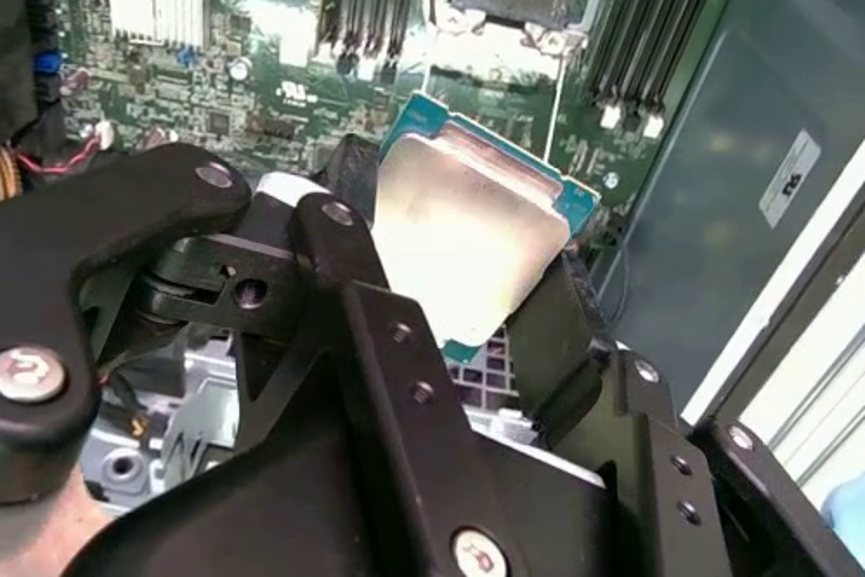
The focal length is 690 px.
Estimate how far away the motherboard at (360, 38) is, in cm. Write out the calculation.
Actual size ≈ 31.2 cm
Edges: (61, 38), (711, 38)
Apparent size = 711 - 61 = 650 px
Depth = focal length * actual size / apparent size = 690 * 31.2 / 650 = 33.1 cm
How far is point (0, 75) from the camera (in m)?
0.301
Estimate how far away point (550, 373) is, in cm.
14.0
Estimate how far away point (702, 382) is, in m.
0.235
